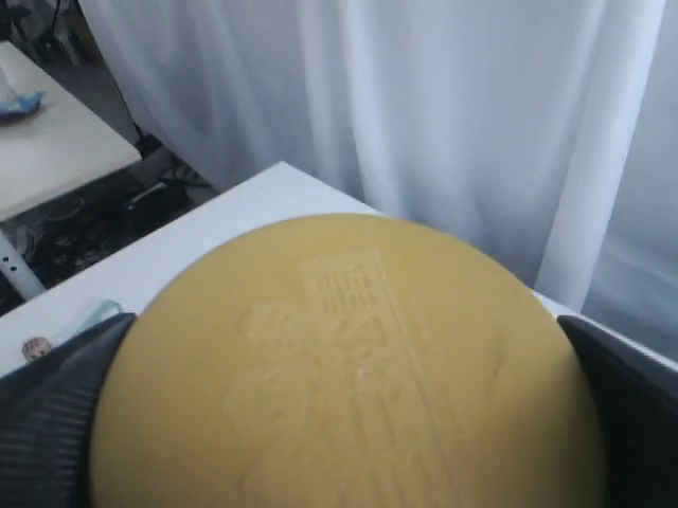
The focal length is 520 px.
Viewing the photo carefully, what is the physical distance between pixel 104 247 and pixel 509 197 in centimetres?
185.5

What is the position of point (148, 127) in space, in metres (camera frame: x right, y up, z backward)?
(-0.782, 0.435, -2.171)

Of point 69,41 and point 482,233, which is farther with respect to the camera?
point 69,41

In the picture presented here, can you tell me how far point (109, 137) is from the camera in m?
1.38

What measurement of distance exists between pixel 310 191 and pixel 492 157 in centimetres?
35.4

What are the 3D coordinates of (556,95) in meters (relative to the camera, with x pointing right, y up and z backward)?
(0.247, 0.155, -0.595)

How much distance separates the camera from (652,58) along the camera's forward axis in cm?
52.7

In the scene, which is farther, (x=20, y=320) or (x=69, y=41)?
(x=69, y=41)

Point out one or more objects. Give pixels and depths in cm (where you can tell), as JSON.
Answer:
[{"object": "white curtain", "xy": [476, 128], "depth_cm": 72.1}, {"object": "yellow lid", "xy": [340, 339]}]

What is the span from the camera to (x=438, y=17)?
65.3cm

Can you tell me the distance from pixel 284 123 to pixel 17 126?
853 mm

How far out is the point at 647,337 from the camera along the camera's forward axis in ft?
2.62

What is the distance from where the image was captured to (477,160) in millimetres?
756

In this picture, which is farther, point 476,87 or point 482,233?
point 482,233

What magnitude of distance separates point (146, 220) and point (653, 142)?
74.48 inches

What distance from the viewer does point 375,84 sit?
32.72 inches

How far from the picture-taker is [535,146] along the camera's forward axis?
25.96 inches

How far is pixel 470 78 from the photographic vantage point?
2.211ft
